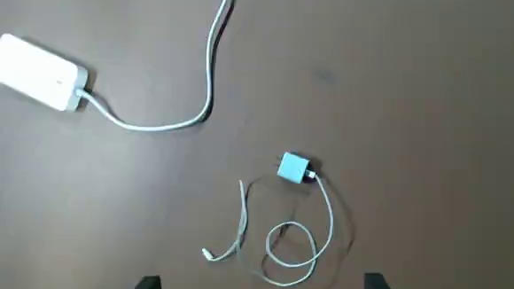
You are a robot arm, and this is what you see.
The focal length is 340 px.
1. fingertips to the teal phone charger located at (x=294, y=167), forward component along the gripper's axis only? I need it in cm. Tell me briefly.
Looks like 41 centimeters.
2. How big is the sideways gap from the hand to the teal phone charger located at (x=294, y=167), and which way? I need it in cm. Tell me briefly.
Best guess: 2 centimeters right.
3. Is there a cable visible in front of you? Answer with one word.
Yes
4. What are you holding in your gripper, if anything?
I don't appear to be holding anything in my gripper.
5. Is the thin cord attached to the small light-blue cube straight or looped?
The thin cord is looped and curled on the surface.
